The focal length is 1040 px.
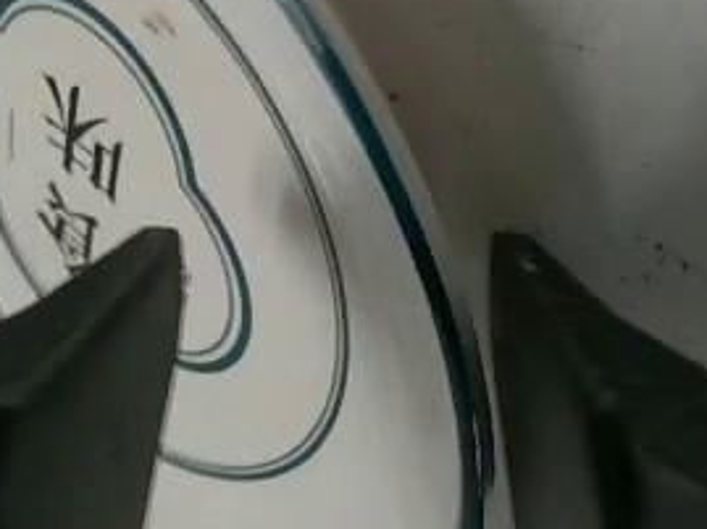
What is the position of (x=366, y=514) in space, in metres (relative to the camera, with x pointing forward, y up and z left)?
(0.201, -0.046, -0.003)

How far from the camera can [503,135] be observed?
0.451 ft

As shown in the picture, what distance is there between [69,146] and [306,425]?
69 mm

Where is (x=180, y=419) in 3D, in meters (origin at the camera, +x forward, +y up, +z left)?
(0.226, -0.033, 0.037)

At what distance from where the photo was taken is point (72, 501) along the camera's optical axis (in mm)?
101

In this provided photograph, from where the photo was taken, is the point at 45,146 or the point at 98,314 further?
the point at 45,146

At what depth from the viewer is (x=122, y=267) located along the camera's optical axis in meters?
0.13

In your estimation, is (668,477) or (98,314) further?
(98,314)

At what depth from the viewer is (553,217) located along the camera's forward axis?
0.14m

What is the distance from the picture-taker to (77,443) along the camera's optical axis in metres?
0.10

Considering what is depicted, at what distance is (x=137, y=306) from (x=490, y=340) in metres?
0.06

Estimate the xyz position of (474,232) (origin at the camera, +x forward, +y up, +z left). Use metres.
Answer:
(0.150, 0.005, -0.018)

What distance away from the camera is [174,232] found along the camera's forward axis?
0.486 feet

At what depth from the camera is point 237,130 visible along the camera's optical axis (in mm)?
166

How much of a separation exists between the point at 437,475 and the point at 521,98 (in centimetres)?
6.9

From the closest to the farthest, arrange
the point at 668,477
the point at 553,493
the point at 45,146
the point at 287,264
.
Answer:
the point at 668,477
the point at 553,493
the point at 287,264
the point at 45,146

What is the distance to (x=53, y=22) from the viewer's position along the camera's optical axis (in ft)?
0.58

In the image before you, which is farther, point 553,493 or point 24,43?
point 24,43

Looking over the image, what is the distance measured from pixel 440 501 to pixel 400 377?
2.4 cm

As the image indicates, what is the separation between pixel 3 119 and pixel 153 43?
0.05m

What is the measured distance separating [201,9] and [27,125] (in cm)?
6.3

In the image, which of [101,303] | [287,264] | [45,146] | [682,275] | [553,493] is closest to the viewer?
[553,493]

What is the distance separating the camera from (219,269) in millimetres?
189
